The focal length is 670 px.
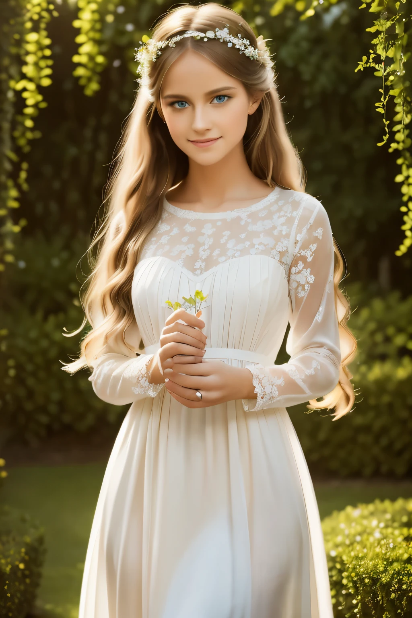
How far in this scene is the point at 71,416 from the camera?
6148 millimetres

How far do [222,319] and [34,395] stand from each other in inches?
174

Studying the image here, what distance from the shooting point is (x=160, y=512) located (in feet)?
6.51

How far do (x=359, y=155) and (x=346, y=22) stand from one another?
1.12 meters

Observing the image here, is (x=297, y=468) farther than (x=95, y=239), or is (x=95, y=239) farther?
(x=95, y=239)

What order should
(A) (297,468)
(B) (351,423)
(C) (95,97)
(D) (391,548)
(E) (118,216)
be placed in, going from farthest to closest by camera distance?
1. (C) (95,97)
2. (B) (351,423)
3. (D) (391,548)
4. (E) (118,216)
5. (A) (297,468)

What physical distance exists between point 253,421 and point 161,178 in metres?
0.96

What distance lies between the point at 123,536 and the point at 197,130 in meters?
1.25

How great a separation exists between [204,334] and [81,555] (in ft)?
12.0

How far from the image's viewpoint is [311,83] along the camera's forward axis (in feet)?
19.2

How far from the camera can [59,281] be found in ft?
21.2

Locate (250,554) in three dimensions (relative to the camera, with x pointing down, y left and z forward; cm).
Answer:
(70, -13, 192)

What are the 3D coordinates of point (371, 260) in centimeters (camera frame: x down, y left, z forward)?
(-47, -159, 647)

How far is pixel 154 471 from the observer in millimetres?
2057

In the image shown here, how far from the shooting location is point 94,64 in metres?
4.48

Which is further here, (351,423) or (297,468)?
(351,423)

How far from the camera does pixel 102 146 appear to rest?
21.1 ft

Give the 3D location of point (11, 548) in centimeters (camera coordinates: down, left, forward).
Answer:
(136, 110, 382)

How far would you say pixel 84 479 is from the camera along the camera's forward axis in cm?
620

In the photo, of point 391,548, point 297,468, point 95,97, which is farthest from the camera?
point 95,97

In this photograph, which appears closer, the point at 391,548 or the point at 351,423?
the point at 391,548

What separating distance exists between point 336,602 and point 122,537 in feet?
5.88

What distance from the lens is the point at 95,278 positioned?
245cm
